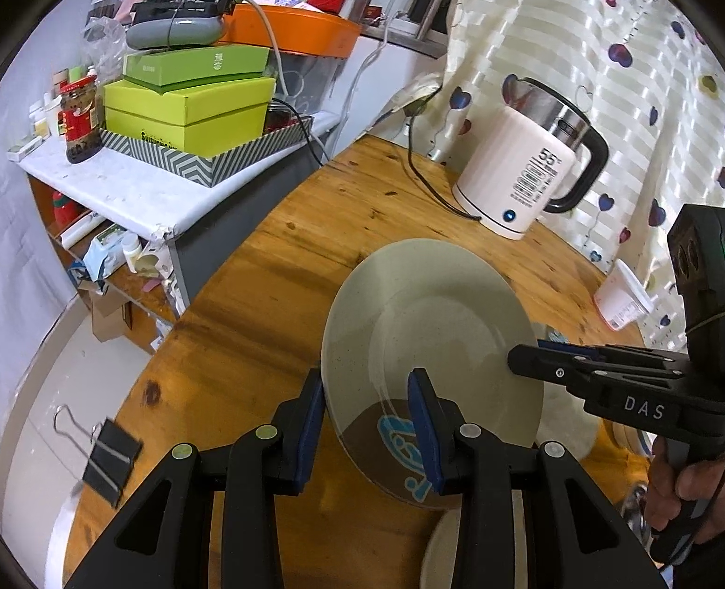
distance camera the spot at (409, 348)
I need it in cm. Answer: 14.2 centimeters
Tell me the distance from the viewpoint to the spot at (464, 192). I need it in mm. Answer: 402 millimeters
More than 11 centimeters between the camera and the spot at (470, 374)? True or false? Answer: true
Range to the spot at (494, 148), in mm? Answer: 336 millimeters
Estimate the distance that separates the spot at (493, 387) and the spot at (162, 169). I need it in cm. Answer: 40.3 centimeters
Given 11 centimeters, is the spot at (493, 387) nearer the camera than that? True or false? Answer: false
